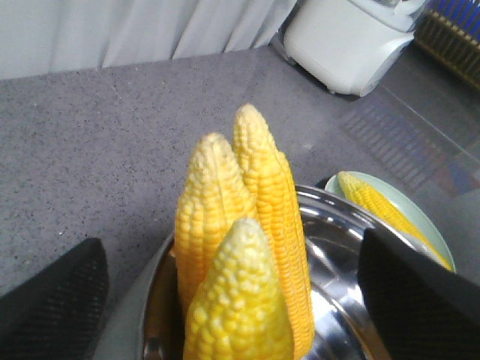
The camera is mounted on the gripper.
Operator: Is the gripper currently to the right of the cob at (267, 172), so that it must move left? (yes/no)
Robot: no
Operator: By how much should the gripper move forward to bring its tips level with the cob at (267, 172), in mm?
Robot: 85 mm
